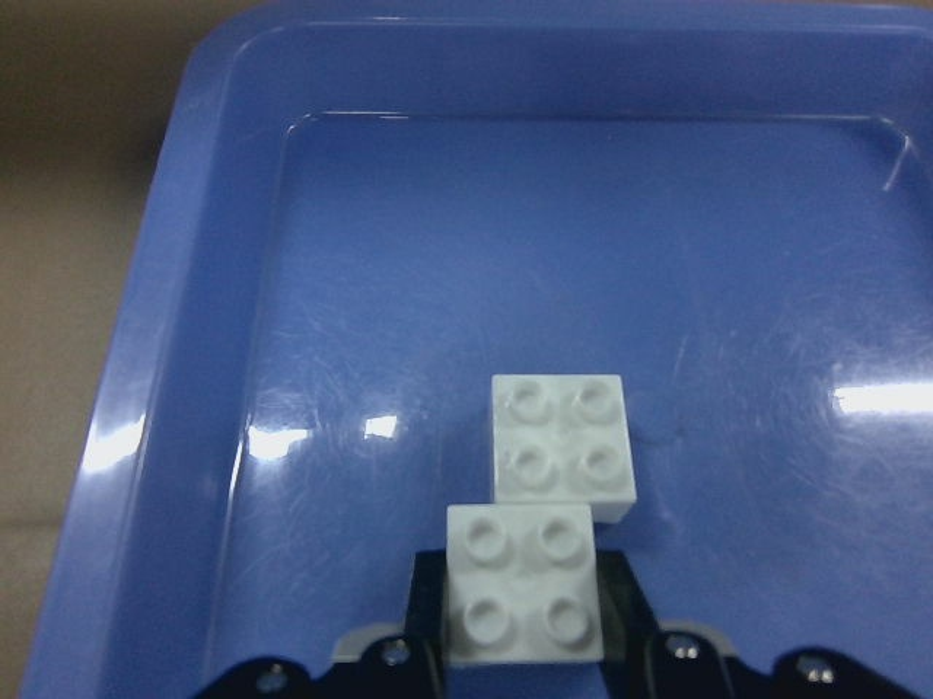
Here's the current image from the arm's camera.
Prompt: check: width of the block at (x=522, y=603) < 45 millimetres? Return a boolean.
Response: true

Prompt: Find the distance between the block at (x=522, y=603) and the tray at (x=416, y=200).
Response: 131 millimetres

